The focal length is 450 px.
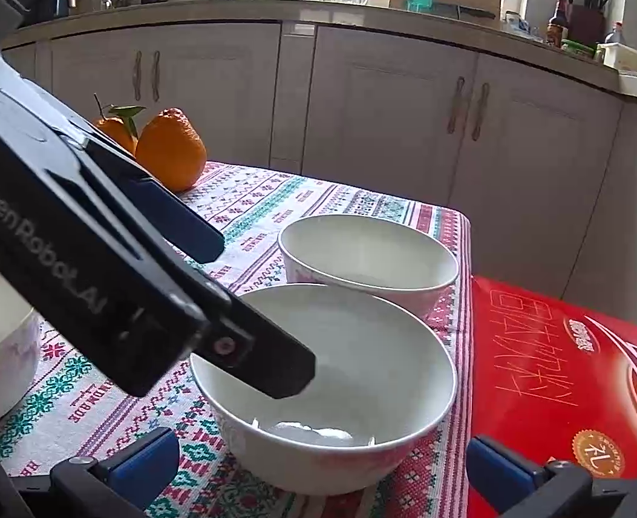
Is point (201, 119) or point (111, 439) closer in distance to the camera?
point (111, 439)

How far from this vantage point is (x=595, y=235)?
982mm

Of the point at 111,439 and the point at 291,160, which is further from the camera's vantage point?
the point at 291,160

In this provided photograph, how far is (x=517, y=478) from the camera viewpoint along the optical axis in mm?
93

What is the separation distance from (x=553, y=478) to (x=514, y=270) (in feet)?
3.782

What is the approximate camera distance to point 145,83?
1134 millimetres

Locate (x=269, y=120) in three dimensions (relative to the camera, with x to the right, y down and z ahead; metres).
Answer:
(-0.124, -0.358, 1.119)

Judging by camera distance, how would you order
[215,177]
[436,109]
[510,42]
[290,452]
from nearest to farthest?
[290,452]
[215,177]
[510,42]
[436,109]

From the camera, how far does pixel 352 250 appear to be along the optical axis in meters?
0.321

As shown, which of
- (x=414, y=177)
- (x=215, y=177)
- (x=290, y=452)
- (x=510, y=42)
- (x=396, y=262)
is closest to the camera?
(x=290, y=452)

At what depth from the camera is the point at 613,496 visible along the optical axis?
6.9cm

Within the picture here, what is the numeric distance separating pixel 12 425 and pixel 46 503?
5.68 inches

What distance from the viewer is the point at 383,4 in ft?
4.293

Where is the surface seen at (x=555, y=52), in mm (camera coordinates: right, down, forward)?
(528, -494, 854)

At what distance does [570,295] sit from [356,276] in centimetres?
100.2

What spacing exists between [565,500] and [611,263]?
0.999 metres

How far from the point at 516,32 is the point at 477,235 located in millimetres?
734

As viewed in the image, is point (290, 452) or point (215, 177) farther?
point (215, 177)

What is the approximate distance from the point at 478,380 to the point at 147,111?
1.183m

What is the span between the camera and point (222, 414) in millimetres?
144

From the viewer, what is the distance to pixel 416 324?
208 mm

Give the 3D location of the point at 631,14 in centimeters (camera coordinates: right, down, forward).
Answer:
(88.9, -76.4, 93.7)

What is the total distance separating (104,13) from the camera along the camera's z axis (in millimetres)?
1040
